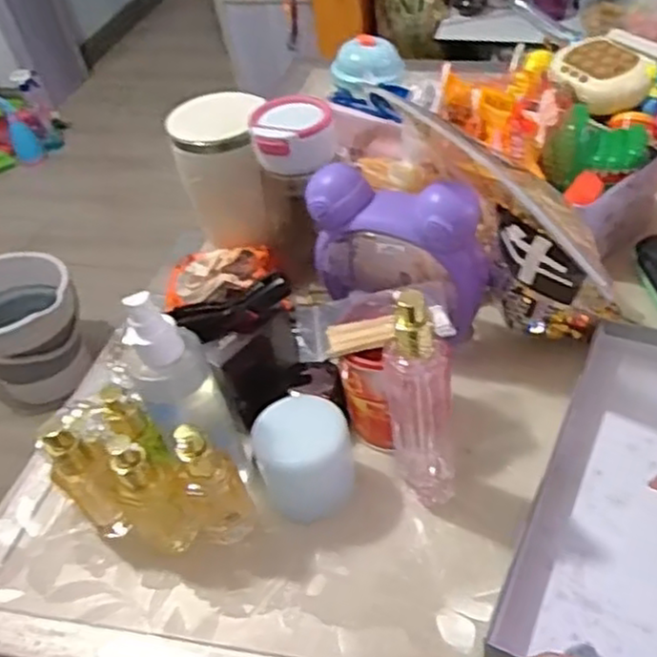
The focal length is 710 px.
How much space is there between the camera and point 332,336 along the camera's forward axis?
48.4 cm

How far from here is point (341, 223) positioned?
53.4 centimetres

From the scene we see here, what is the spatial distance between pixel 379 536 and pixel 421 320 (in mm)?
172

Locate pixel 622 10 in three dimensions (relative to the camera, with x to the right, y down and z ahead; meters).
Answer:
(0.690, -0.724, 1.641)

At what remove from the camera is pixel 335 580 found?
18.01 inches

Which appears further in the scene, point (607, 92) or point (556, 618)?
point (607, 92)

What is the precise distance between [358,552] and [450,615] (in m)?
0.08

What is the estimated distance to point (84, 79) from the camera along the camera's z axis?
2677mm

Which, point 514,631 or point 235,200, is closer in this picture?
point 514,631

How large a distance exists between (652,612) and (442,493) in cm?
15.7

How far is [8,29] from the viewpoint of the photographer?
238.0 centimetres

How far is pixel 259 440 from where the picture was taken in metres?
0.47

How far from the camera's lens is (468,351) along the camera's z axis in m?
0.59

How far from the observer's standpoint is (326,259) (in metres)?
0.57

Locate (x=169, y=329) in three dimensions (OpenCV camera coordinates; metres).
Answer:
(-0.089, 0.004, 0.432)

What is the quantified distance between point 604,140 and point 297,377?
0.35 meters

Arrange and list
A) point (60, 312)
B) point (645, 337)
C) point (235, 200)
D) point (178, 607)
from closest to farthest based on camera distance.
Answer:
point (178, 607)
point (645, 337)
point (235, 200)
point (60, 312)

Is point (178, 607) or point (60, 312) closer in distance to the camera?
point (178, 607)

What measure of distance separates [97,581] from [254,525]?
106 mm

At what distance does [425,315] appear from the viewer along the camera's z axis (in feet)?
1.28

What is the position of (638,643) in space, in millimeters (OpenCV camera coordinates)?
(185, 188, 384)

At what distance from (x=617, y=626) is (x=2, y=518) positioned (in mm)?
436

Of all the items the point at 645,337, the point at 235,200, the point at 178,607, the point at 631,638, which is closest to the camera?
the point at 631,638
